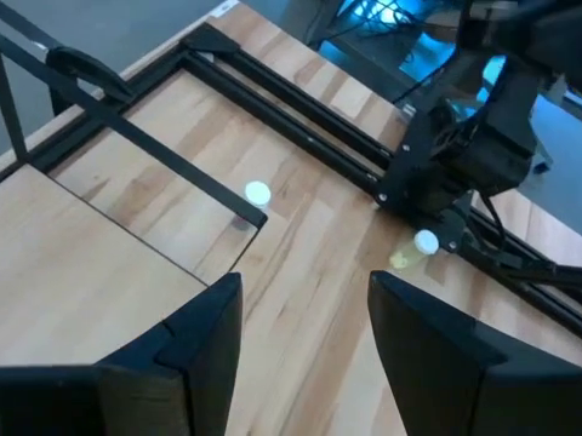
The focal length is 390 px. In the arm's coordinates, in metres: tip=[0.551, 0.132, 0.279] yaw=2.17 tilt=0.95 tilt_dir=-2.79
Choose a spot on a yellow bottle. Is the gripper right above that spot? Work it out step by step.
Yellow bottle: at (420, 247)
Where the gripper would land: (175, 408)
Error right in the image ≈ 0.232 m
Error up in the image ≈ 0.160 m
Image right, in the arm's axes = (cos(yaw), sin(yaw)) = (cos(2.17), sin(2.17)) = (-0.564, 0.826)
Image up, in the arm's axes = (-sin(yaw), cos(yaw)) = (-0.826, -0.564)
Move = error right * image right + error up * image up = 0.232 * (-0.564, 0.826) + 0.160 * (-0.826, -0.564) = (-0.263, 0.101) m
Goal = tip + move = (0.551, 0.132) + (-0.263, 0.101) = (0.288, 0.233) m
Distance to move = sqrt((-0.263)^2 + 0.101^2) = 0.282 m
Lined up (within 0.02 m)? 0.282 >= 0.02, so no
